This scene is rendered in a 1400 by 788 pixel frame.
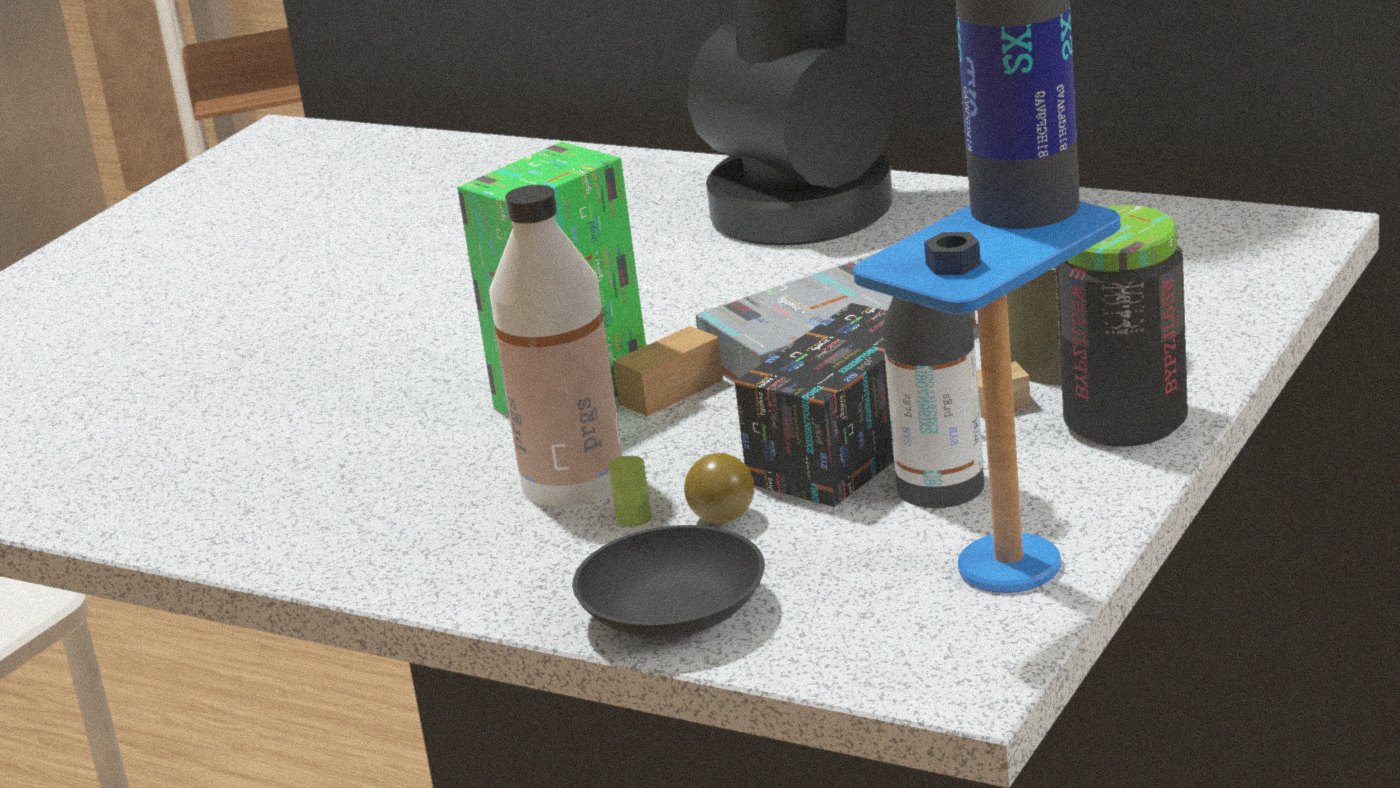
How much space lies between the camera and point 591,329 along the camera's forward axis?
1553 mm

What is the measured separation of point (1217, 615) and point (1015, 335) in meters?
0.581

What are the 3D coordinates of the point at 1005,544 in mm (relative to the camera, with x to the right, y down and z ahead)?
(173, 85, 1449)

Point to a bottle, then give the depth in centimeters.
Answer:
(933, 405), 150.6 centimeters

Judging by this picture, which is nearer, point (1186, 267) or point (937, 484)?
point (937, 484)

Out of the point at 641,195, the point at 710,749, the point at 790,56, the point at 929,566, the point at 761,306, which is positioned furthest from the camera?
the point at 710,749

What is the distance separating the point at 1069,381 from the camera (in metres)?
1.579

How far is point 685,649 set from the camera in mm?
1426

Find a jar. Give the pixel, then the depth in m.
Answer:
(1124, 333), 1.539 m

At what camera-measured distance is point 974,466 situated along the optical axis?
60.42 inches

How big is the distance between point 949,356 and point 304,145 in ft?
3.013

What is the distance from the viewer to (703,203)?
2.017m

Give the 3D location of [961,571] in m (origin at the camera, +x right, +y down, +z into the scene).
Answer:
(0.149, 0.101, 1.457)

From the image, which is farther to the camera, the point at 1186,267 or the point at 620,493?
the point at 1186,267

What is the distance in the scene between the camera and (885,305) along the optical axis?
1.719 meters

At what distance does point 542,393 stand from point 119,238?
66.7 centimetres

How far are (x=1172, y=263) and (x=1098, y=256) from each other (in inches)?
1.90

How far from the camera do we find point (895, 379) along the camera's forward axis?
4.959 ft

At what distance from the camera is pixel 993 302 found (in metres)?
1.383
